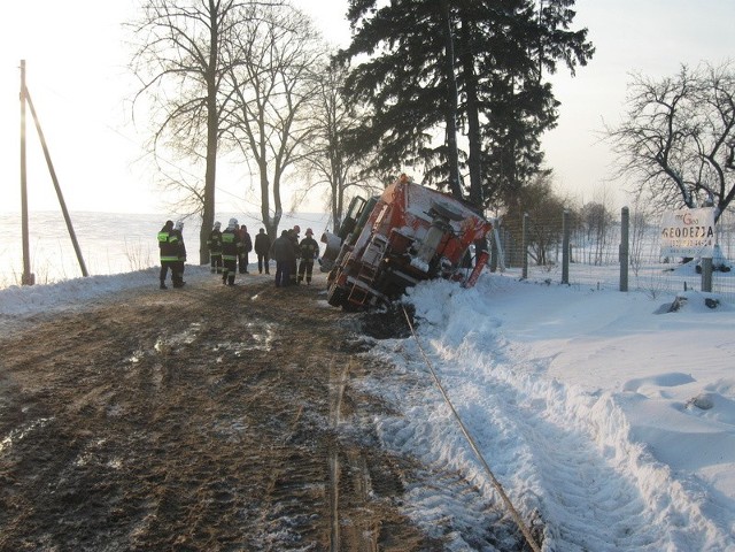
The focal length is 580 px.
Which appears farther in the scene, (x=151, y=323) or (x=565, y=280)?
(x=565, y=280)

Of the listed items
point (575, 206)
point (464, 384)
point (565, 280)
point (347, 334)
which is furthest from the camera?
point (575, 206)

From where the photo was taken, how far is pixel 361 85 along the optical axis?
17797 mm

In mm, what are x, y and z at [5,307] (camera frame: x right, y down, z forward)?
(-7093, 618, 11398)

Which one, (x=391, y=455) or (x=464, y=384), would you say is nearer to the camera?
(x=391, y=455)

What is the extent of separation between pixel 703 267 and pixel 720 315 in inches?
66.9

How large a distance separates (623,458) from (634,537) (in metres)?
0.98

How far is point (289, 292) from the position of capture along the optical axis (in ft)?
51.9

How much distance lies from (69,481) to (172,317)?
284 inches

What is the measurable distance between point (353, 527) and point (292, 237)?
14154 millimetres

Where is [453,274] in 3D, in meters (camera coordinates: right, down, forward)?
(1.76, -0.04, 11.95)

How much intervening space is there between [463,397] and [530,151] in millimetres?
16333

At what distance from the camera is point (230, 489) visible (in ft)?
12.6

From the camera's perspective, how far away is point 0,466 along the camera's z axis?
4047 mm

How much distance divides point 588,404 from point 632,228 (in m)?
15.4

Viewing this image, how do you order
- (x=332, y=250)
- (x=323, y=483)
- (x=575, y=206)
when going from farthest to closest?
(x=575, y=206), (x=332, y=250), (x=323, y=483)

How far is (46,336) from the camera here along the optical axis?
886 cm

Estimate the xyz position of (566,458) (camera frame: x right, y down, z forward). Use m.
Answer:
(1.54, 1.40, 4.49)

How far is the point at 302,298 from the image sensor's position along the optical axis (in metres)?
14.6

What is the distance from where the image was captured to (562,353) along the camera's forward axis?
290 inches

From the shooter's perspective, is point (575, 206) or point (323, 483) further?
point (575, 206)

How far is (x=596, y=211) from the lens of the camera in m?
51.4

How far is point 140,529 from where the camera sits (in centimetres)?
331
